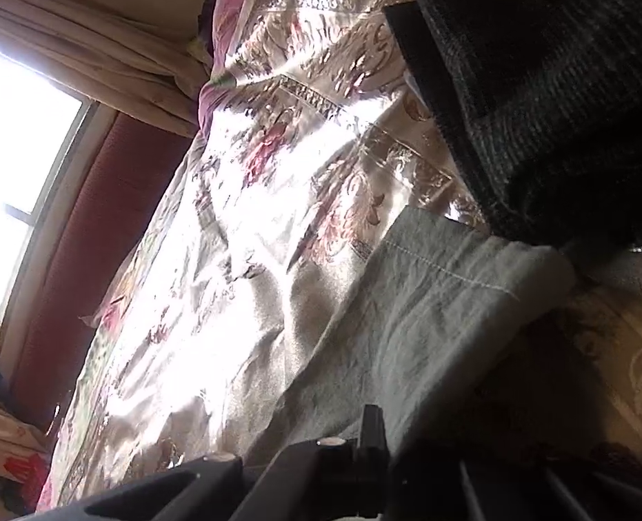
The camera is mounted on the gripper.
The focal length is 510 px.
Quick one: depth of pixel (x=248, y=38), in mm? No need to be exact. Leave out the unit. 678
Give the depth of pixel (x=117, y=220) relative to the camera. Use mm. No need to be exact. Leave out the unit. 2198
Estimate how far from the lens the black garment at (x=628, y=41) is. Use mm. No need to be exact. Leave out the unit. 112
